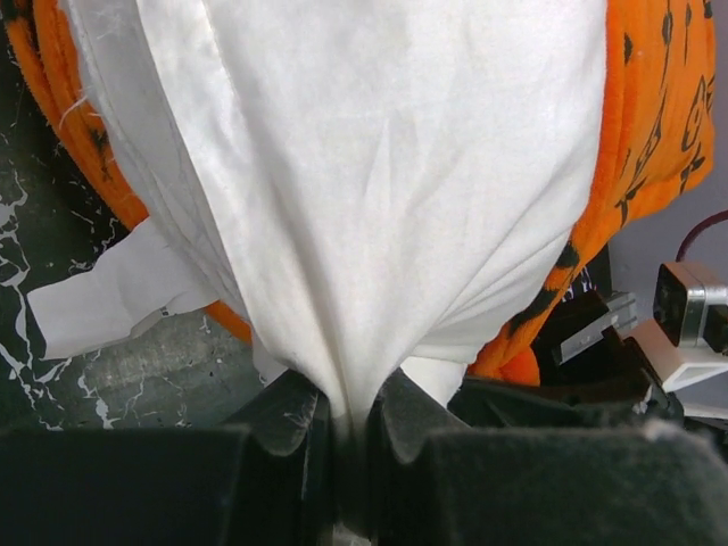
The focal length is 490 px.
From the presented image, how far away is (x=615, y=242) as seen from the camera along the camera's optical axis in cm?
76.5

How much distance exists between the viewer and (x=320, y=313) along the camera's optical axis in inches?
4.13

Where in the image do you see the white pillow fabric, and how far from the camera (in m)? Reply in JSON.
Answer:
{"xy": [374, 171], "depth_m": 0.107}

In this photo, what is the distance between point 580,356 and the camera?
1.064 feet

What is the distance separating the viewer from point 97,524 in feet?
0.097

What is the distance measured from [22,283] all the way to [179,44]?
32.8 cm

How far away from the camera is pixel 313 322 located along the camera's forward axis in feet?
0.345

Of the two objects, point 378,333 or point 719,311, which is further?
point 719,311

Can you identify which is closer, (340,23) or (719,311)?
(340,23)

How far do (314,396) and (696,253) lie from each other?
2.450 feet

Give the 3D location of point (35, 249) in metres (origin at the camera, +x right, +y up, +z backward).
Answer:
(-0.239, 0.017, -0.352)

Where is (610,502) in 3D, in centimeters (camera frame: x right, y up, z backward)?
(1.6, -1.4, -3.1)

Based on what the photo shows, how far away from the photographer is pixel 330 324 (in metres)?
0.104

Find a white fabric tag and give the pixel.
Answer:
(107, 298)

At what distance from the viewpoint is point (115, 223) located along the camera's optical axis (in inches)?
14.97

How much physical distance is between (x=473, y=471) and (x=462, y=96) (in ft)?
0.323

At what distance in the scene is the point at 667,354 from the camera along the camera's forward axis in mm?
277

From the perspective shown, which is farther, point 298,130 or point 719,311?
point 719,311
